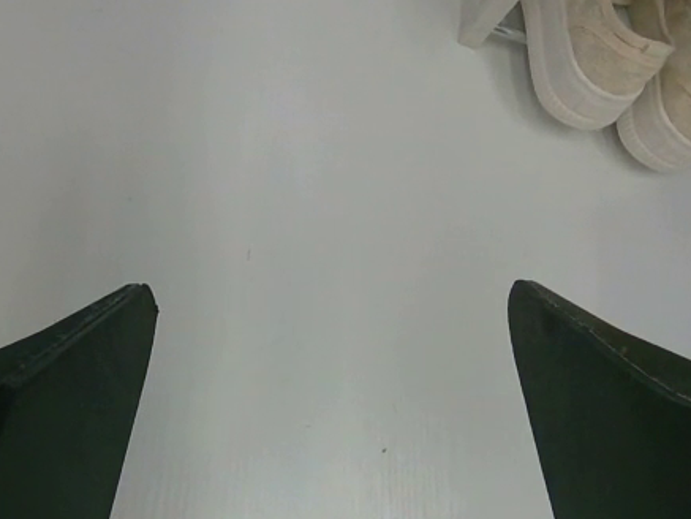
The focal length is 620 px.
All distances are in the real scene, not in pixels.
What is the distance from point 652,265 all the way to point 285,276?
1.026ft

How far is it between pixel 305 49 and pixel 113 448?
15.94 inches

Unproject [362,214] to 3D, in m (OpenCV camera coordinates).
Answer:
(0.012, -0.033, 0.451)

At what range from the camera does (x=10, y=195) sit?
0.379 meters

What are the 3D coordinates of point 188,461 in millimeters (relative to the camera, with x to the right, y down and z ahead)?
(-94, 120, 373)

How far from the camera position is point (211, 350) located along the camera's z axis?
394 millimetres

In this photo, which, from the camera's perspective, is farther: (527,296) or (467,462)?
(467,462)

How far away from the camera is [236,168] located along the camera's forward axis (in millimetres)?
430

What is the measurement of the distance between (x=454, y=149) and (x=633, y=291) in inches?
7.30

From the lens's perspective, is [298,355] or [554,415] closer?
[554,415]

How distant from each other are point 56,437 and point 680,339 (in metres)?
0.520

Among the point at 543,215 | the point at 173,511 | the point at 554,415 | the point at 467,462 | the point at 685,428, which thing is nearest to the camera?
the point at 685,428

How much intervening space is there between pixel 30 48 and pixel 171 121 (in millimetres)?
107

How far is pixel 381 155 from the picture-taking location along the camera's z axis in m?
0.470

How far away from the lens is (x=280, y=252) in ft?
1.393

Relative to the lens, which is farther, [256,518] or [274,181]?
[274,181]

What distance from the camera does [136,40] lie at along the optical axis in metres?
0.432

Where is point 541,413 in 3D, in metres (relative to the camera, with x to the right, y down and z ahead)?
(0.040, 0.031, 0.130)

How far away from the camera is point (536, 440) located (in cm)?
13.5

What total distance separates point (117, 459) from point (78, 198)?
304 mm

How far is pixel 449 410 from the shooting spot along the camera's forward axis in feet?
1.418

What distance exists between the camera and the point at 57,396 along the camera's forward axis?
3.86 inches

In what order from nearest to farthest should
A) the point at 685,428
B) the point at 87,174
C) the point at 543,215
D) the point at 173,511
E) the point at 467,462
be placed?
the point at 685,428, the point at 173,511, the point at 87,174, the point at 467,462, the point at 543,215
